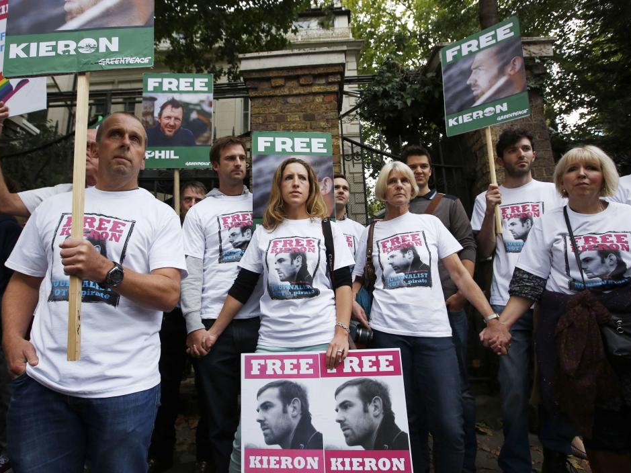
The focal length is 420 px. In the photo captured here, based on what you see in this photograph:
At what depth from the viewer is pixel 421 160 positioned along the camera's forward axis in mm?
3321

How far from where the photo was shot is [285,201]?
2.50 metres

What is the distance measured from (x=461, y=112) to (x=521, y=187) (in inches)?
33.2

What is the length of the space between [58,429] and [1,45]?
305cm

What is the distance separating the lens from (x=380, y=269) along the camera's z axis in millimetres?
2610

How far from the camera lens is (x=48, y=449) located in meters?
1.53

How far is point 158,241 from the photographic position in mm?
1782

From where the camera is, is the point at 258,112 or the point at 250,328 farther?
the point at 258,112

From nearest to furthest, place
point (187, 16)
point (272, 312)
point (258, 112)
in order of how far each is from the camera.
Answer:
1. point (272, 312)
2. point (258, 112)
3. point (187, 16)

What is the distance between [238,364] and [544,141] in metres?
3.78

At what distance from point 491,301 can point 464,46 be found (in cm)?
214

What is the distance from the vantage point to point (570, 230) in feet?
7.41

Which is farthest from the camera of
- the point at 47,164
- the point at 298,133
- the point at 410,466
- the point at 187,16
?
the point at 187,16

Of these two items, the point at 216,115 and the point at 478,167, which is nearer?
the point at 478,167

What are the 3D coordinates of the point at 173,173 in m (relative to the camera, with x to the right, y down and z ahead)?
(-1.73, -0.77, 5.14)

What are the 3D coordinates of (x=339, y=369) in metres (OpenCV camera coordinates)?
(0.11, 0.64, 2.04)

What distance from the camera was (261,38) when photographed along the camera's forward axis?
844cm

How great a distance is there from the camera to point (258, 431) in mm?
2000

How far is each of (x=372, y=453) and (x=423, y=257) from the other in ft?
3.64

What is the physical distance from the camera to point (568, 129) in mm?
6130

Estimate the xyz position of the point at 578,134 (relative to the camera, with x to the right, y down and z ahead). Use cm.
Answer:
(359, -139, 576)

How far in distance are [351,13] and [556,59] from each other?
39.4 ft

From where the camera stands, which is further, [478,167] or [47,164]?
[47,164]
